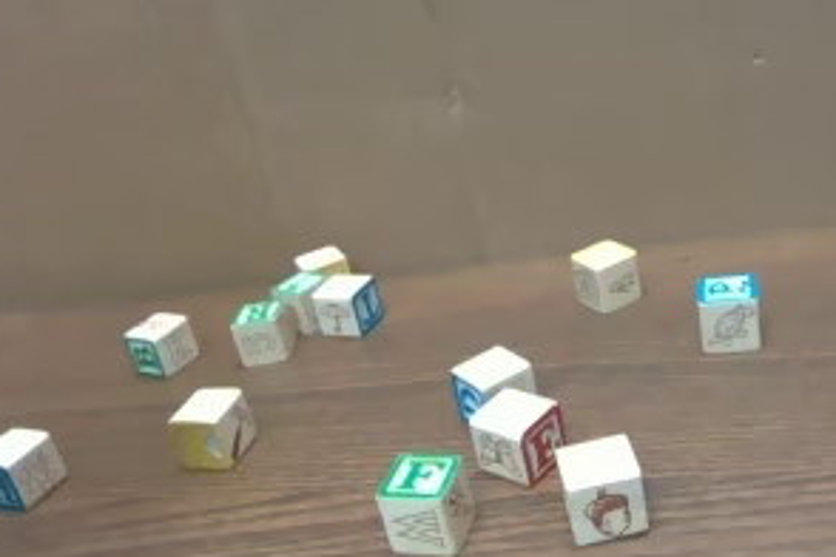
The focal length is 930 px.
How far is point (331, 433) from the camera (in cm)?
49.2
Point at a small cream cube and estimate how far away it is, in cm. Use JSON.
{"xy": [604, 265], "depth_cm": 54.1}
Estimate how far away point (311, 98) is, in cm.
63.2
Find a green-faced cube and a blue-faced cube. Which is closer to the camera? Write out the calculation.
Green-faced cube: pixel (263, 322), depth ≈ 57.0 cm
Blue-faced cube: pixel (723, 291), depth ≈ 47.9 cm
Compare the depths: 47.9 < 57.0
Answer: blue-faced cube
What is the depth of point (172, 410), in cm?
55.3
